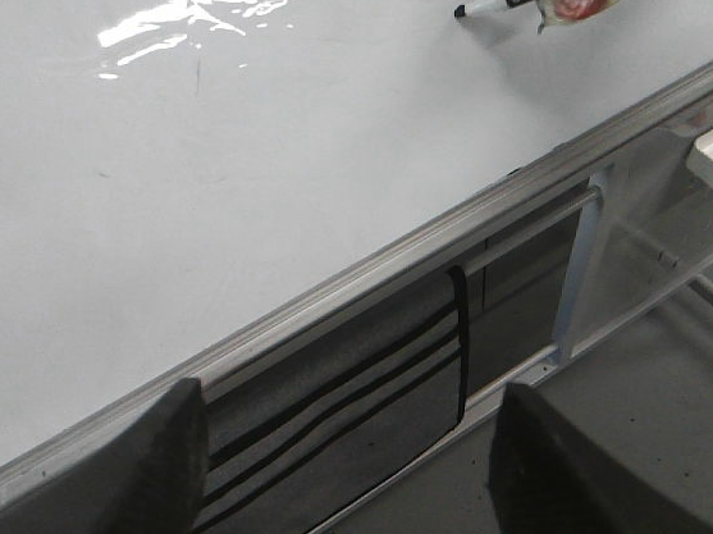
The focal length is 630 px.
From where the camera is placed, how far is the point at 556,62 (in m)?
0.364

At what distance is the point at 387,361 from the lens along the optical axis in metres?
0.488

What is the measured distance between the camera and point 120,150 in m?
0.285

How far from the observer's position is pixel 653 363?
1186 millimetres

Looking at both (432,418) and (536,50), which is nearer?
(536,50)

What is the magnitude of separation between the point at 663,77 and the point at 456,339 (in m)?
0.246

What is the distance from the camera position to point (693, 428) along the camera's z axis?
111.3cm

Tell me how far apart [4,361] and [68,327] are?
30 millimetres

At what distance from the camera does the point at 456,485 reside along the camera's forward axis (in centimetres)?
108.0

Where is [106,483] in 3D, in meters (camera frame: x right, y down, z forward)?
(-0.030, 0.026, 0.077)

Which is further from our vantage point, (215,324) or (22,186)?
(215,324)

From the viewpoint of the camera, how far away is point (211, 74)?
0.959 feet

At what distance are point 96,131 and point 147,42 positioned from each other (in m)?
0.045

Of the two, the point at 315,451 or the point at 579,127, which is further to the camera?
the point at 315,451

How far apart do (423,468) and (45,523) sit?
1095mm

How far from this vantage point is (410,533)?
1.044 metres

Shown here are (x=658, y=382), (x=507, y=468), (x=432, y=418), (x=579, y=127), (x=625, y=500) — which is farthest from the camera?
(x=658, y=382)

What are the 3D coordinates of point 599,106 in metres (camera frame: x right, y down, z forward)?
(0.148, -0.098, 0.385)

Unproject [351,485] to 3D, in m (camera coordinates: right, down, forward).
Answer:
(-0.005, 0.212, 0.622)

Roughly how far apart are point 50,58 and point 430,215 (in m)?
0.205

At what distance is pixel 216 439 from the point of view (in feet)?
1.436

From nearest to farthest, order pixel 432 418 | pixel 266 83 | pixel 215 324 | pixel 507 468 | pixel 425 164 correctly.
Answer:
pixel 507 468, pixel 266 83, pixel 215 324, pixel 425 164, pixel 432 418

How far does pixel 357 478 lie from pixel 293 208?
1.237 ft
